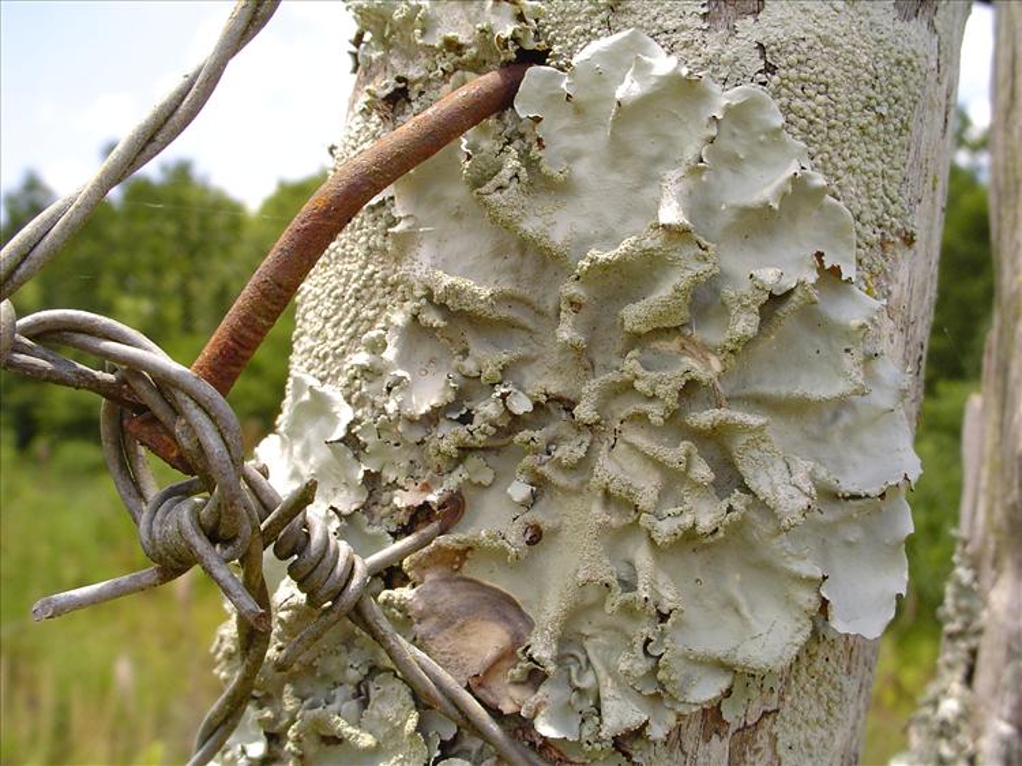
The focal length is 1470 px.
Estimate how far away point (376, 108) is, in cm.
27.8
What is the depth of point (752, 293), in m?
0.241
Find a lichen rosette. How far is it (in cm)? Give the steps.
Position in the image: (643, 391)
Endpoints: (573, 64), (709, 702)
Size in the image = √((709 − 573)² + (702 − 64)²) = 652 px
True size ≈ 11.0 cm
Distance from the camera = focal length × true size ÷ size in the image = 1470 × 11.0 ÷ 652 = 24.8 cm
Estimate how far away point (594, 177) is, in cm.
25.2
